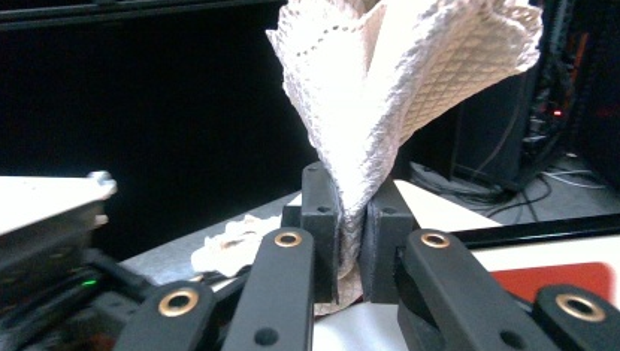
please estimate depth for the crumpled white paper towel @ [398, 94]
The crumpled white paper towel @ [398, 94] sits about 74 millimetres away.
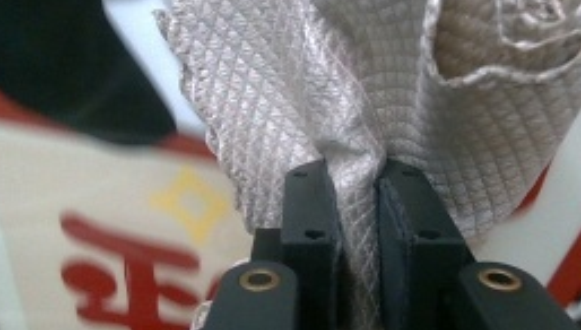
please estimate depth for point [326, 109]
Point [326, 109] sits about 93 millimetres away.
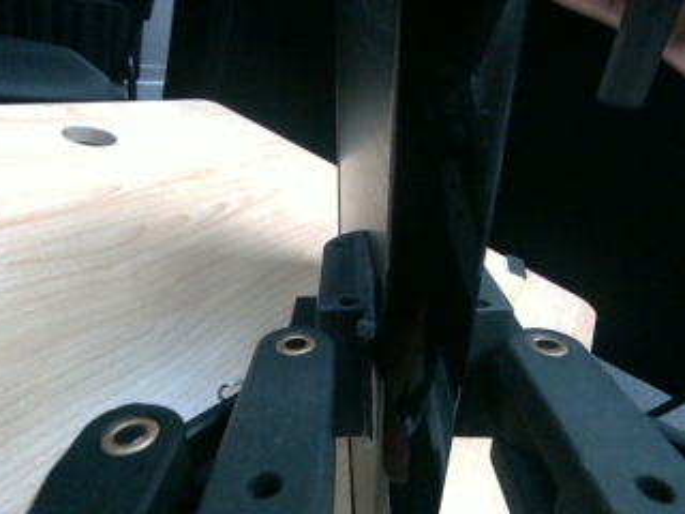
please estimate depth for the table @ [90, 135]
The table @ [90, 135] sits about 478 millimetres away.
